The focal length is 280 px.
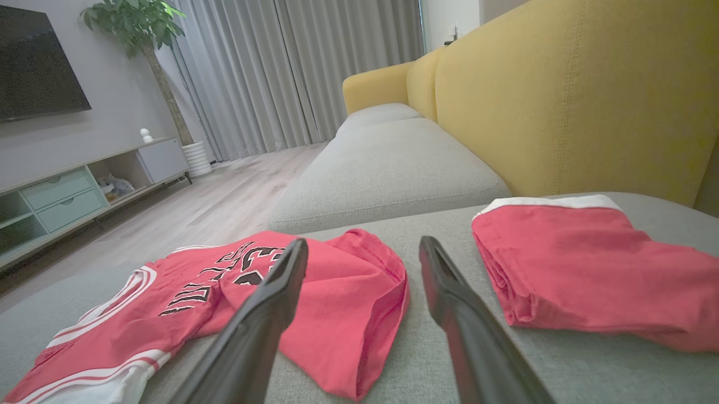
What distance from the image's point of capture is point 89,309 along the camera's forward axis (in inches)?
13.79

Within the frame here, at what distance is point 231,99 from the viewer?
339.9 centimetres

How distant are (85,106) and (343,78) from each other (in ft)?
7.999

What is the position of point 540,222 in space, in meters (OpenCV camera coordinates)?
(0.165, -0.002, 0.251)

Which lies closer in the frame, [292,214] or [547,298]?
[547,298]

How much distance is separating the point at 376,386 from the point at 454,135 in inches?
43.90

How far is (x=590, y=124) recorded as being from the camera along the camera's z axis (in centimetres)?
45.3

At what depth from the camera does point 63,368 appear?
0.243 meters

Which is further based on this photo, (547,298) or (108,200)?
(108,200)

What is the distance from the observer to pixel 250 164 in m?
3.147

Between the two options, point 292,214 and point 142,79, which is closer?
point 292,214

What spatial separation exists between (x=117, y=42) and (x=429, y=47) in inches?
118.12

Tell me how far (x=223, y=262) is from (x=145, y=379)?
0.588ft

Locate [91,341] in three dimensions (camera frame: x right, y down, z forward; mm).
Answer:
(-273, 119, 269)

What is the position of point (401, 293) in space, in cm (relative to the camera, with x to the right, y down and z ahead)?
(3.4, 5.8, 23.1)

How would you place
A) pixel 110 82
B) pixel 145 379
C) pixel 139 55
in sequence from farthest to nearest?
pixel 139 55 > pixel 110 82 > pixel 145 379

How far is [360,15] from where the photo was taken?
2982mm

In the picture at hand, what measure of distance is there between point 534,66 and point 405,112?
138.9cm

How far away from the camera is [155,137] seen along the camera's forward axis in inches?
110.43

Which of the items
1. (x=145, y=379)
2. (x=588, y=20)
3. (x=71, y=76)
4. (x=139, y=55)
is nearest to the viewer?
(x=145, y=379)

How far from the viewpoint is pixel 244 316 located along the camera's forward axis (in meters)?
0.074

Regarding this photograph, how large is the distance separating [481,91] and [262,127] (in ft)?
10.924

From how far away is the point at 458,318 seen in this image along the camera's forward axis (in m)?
0.073
